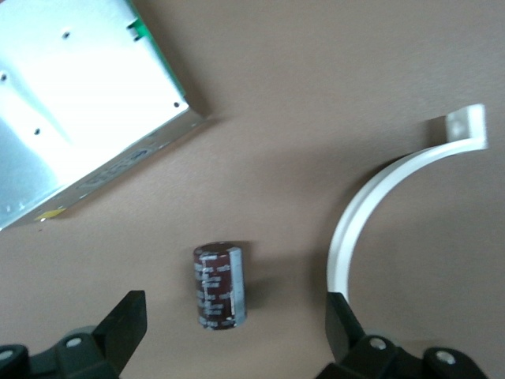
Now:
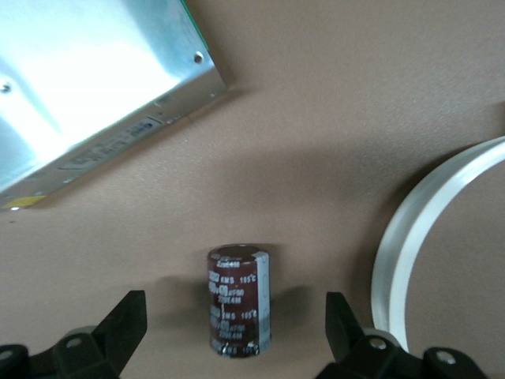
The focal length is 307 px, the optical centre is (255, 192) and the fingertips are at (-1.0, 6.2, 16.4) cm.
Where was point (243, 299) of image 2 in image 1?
[221, 284]
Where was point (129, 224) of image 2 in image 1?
[132, 229]
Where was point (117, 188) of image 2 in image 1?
[121, 200]
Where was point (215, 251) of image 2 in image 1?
[199, 248]
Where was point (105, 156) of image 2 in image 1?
[111, 176]
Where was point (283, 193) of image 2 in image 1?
[253, 200]
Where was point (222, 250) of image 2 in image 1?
[205, 247]
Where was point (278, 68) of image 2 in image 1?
[246, 99]
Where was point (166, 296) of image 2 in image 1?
[162, 284]
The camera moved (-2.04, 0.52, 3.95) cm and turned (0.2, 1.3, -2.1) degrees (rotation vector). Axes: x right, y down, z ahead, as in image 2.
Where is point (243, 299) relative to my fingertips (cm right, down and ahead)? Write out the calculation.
In image 1: (221, 284)
Lens distortion: small
Without the rotation = (221, 284) rotated by (-0.2, -1.3, 2.1) degrees = (211, 284)
Parallax in x = 211 − 243 = -32 px
Pixels from centre = 211 − 255 = -44 px
Depth = (focal length × move right − pixels from centre × move ahead) / parallax = (307 × (-2.04) − (-44) × 3.95) / (-32) = (-626.28 − (-173.8)) / (-32) = -452.48 / (-32) = 14.1 cm
Right of the camera = (x − centre x) × depth / focal length = (243 − 255) × 14.1 / 307 = -0.6 cm
Down from the camera = (y − centre y) × depth / focal length = (299 − 192) × 14.1 / 307 = 4.9 cm
From the fingertips = (right, down, depth) − fingertips = (-0.6, 4.9, 14.1) − (-1.0, 6.2, 16.4) = (0.4, -1.3, -2.3) cm
Between the fingers? maybe
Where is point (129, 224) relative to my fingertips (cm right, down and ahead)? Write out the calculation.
In image 1: (132, 229)
Lens distortion: small
Without the rotation = (132, 229) rotated by (-0.2, -1.3, 2.1) degrees = (122, 226)
Parallax in x = 122 − 129 = -7 px, too small to triangulate
Depth ≈ 16.3 cm
Right of the camera = (x − centre x) × depth / focal length = (129 − 255) × 16.3 / 307 = -6.7 cm
Down from the camera = (y − centre y) × depth / focal length = (224 − 192) × 16.3 / 307 = 1.7 cm
From the fingertips = (right, down, depth) − fingertips = (-6.7, 1.7, 16.3) − (-1.0, 6.2, 16.4) = (-5.7, -4.5, -0.1) cm
Between the fingers? no
